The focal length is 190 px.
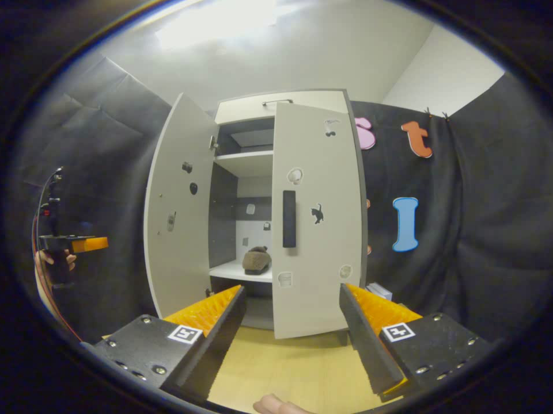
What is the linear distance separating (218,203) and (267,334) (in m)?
0.62

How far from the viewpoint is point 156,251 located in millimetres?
344

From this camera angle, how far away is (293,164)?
46.9 cm

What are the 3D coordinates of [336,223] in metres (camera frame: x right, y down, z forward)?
(0.161, 0.052, 0.474)

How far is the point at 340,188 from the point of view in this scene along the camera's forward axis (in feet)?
1.60

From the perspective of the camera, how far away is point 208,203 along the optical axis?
1.981 ft

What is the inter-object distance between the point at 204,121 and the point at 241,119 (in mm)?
163

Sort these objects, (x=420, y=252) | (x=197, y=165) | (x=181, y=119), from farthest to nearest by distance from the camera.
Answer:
1. (x=420, y=252)
2. (x=197, y=165)
3. (x=181, y=119)

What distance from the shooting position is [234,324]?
4.16 inches

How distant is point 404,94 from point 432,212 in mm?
1518

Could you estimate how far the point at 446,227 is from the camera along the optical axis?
713 millimetres

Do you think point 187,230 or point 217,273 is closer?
point 187,230

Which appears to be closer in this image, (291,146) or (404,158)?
(291,146)

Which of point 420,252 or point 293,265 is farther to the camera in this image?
point 420,252

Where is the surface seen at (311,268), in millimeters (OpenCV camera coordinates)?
(89, 181, 444)

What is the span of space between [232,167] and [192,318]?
726mm

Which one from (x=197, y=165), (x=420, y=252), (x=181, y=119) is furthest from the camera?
(x=420, y=252)

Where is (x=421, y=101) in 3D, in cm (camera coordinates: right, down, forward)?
(122.2, -106.8, 95.6)

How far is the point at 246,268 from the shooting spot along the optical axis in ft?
1.88

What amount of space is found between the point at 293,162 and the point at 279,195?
10.9 cm

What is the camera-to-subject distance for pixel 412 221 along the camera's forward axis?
77.7 centimetres

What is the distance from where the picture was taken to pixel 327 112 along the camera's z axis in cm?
51.3

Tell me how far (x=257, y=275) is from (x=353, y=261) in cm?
30.9
